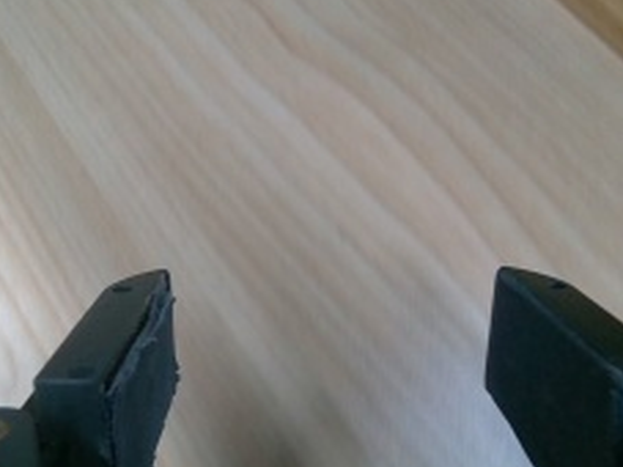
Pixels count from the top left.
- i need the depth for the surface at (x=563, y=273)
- 163 millimeters
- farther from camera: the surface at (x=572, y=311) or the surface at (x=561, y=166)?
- the surface at (x=561, y=166)
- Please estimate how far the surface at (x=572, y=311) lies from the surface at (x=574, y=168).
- 109 millimeters
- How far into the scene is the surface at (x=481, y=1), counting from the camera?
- 204 millimeters
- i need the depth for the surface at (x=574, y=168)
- 180 millimeters
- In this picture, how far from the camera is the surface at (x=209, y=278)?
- 143 millimeters
